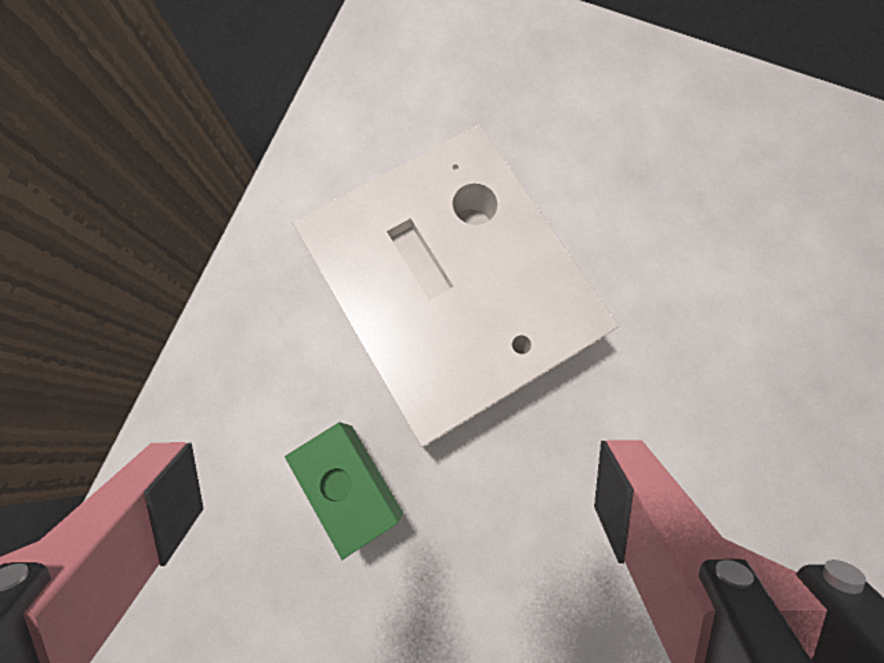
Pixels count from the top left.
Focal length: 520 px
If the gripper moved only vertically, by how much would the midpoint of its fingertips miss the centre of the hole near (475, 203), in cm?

17

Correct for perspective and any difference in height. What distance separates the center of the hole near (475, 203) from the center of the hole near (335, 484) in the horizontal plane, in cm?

20

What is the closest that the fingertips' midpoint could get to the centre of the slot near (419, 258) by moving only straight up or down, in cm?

13

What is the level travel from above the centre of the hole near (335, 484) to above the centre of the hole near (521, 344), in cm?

14

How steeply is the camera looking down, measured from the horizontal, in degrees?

77

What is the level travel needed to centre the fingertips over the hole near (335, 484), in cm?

5

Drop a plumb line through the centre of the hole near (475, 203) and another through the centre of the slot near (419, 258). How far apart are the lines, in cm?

5

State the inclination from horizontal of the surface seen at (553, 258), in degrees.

0

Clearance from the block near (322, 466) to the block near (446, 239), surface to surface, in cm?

3

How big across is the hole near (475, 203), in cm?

3

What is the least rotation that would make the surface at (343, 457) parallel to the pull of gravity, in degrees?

90

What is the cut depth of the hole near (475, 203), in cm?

4

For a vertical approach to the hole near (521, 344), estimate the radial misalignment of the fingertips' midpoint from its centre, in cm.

9

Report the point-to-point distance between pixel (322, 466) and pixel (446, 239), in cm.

16

